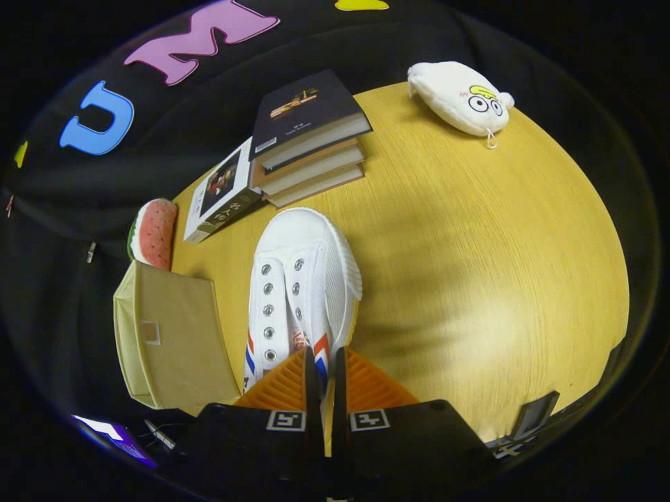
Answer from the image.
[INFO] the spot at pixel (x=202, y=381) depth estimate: 10.6 inches.
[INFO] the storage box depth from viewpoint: 10.5 inches.
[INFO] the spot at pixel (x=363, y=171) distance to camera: 13.9 inches.
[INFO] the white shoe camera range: 5.8 inches.
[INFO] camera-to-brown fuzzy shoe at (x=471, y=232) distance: No brown fuzzy shoe in this image.
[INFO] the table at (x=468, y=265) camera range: 9.3 inches.
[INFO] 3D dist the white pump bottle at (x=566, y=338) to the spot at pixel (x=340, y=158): Not in the image.
